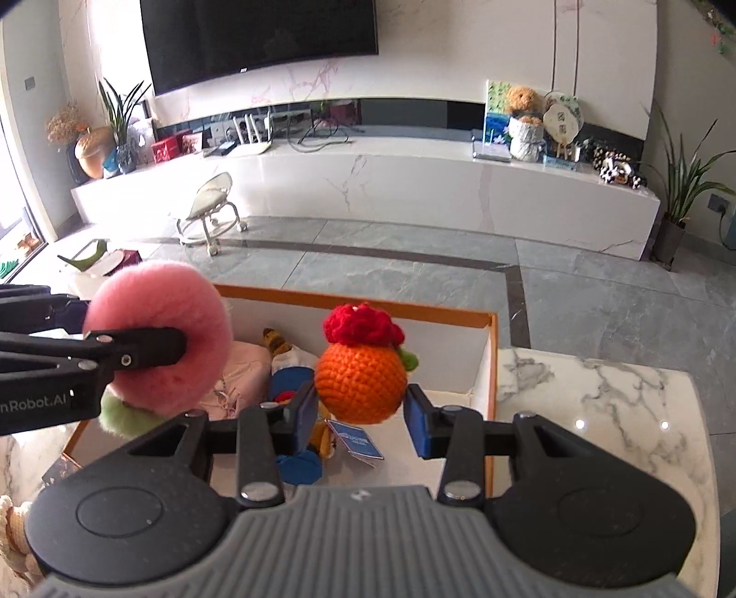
Q1. Could you tell me the width of the orange crocheted fruit in cm?
A1. 3.4 centimetres

Q2. How much distance separates the camera from the pompom near (351, 324) in cm?
A2. 12.6 centimetres

